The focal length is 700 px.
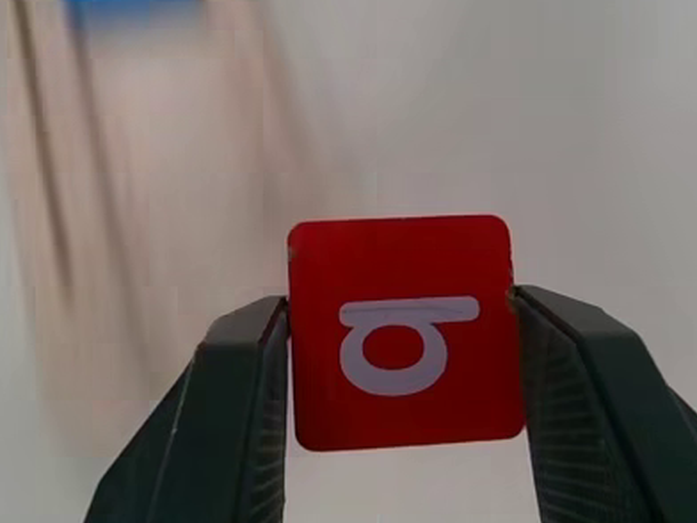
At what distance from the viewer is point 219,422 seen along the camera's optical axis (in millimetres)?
68

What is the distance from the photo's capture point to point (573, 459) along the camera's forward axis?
7.4 cm

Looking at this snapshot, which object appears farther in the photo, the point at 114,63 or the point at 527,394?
the point at 114,63

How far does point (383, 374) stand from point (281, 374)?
0.017 m

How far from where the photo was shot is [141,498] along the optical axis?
6.3cm

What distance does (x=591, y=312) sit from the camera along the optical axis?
0.282ft

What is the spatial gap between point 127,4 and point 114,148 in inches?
1.43

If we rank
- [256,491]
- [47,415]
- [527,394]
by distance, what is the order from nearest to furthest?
[256,491] → [527,394] → [47,415]

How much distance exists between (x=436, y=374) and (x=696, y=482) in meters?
0.042

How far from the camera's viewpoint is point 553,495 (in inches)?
3.23

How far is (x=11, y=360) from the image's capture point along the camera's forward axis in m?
0.143

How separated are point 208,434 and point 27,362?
9.2 cm

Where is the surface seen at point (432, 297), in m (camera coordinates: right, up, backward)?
(0.012, -0.005, -0.099)

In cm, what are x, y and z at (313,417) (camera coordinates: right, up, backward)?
(-0.5, -2.1, -9.7)

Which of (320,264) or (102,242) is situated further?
(102,242)

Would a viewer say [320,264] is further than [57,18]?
No

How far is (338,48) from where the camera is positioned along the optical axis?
16.5 cm

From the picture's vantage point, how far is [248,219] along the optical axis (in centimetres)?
15.1

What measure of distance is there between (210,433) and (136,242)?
90 mm

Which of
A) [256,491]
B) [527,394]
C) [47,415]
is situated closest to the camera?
[256,491]

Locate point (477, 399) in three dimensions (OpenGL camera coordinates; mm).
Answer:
(18, -19, -97)

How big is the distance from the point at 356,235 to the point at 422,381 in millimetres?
23

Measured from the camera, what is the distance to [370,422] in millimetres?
97
